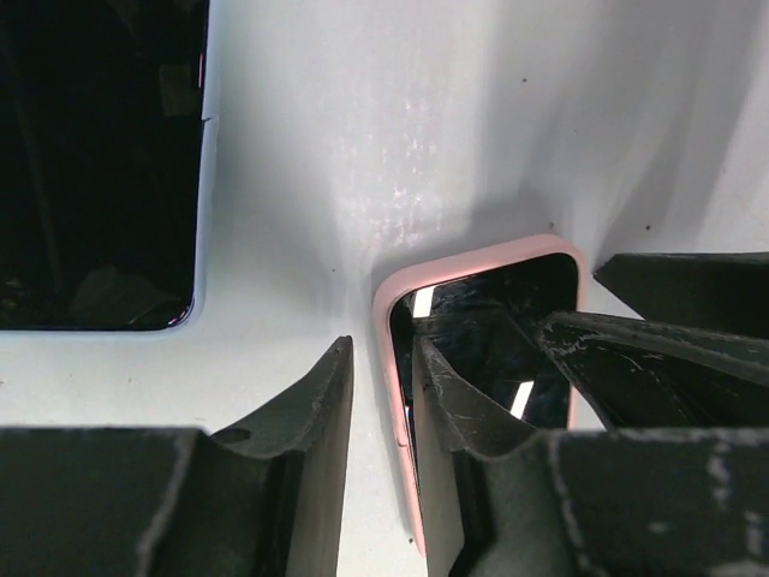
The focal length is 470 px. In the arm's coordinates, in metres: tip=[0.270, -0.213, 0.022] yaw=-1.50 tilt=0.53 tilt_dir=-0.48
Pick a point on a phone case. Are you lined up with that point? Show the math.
Phone case: pixel (475, 256)
Going straight down, the gripper lands at: (374, 333)
Gap right in the picture ≈ 0.036 m
Gap up in the picture ≈ 0.023 m
Picture right, in the arm's axes = (cos(yaw), sin(yaw)) = (cos(-1.50), sin(-1.50)) = (0.071, -0.997)
Picture up, in the arm's axes = (-sin(yaw), cos(yaw)) = (0.997, 0.071)
Move = gap right × picture right + gap up × picture up = 0.036 × (0.071, -0.997) + 0.023 × (0.997, 0.071) = (0.025, -0.034) m
Goal = tip + move = (0.270, -0.213) + (0.025, -0.034) = (0.295, -0.247) m
Distance to move = √(0.025² + (-0.034)²) = 0.042 m
Lined up (within 0.02 m)? 0.042 ≥ 0.02, so no
